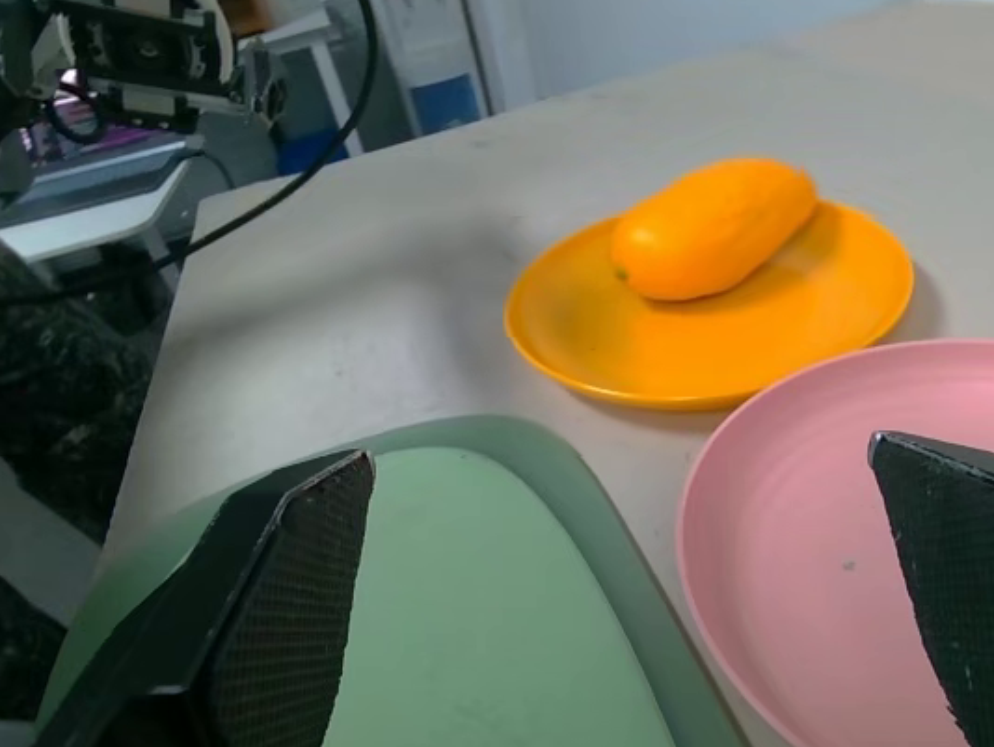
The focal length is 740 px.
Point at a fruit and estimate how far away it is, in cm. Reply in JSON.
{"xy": [704, 231], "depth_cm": 34.9}
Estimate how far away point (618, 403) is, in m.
0.306
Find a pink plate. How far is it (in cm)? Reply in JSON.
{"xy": [792, 576], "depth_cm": 23.1}
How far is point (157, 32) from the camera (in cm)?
28.3
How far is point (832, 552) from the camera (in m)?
0.234
